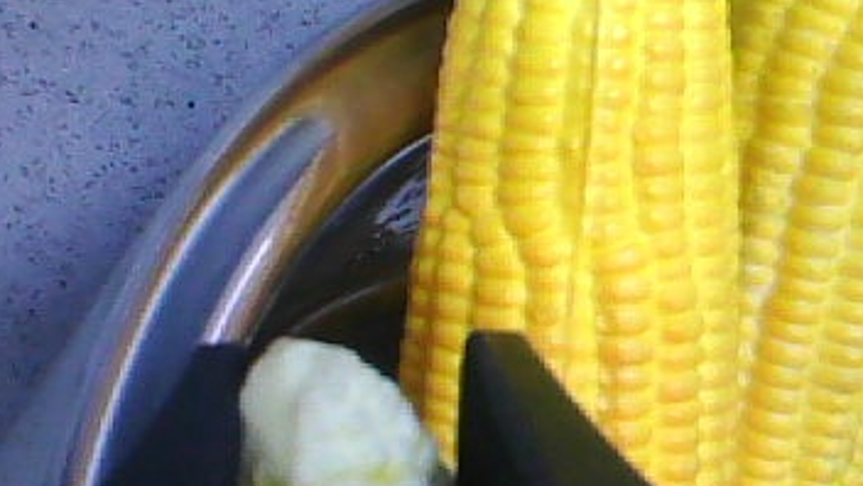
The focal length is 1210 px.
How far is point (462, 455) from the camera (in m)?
0.122
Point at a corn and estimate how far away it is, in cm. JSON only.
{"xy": [579, 204], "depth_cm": 16.3}
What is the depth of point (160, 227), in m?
0.158
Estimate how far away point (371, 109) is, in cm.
17.8
